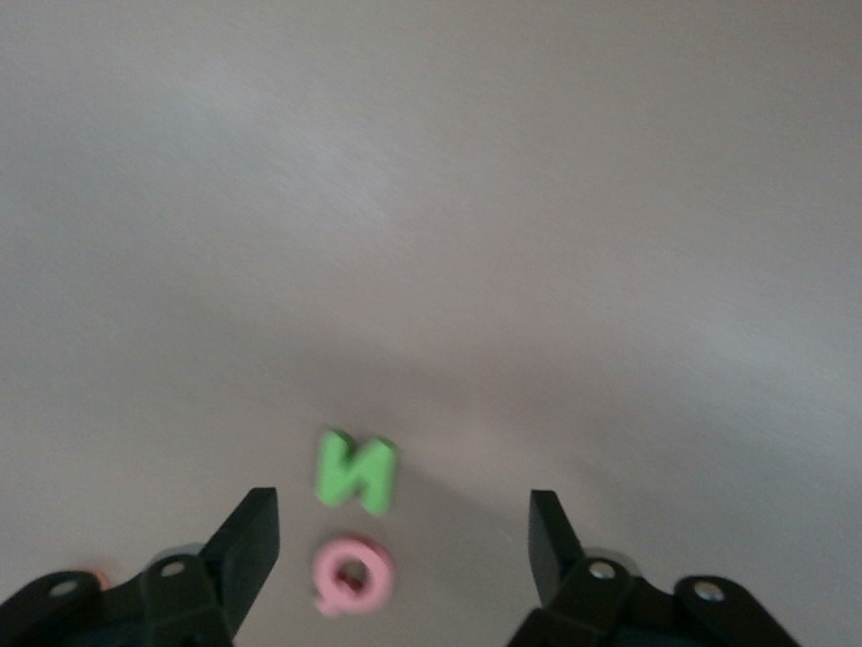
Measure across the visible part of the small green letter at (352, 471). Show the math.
Actual span ≈ 3.3 cm
Endpoints: (318, 465), (392, 479)
Span in the image = √((392 − 318)² + (479 − 465)²) = 75 px
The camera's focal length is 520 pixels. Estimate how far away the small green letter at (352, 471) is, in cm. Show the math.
Distance from the camera = focal length × actual span / span in the image = 520 × 3.3 / 75 = 22.9 cm
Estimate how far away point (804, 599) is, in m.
0.224
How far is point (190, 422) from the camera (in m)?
0.239
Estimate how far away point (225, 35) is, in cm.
22.0
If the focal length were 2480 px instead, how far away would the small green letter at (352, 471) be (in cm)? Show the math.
Distance from the camera = focal length × actual span / span in the image = 2480 × 3.3 / 75 = 109.1 cm
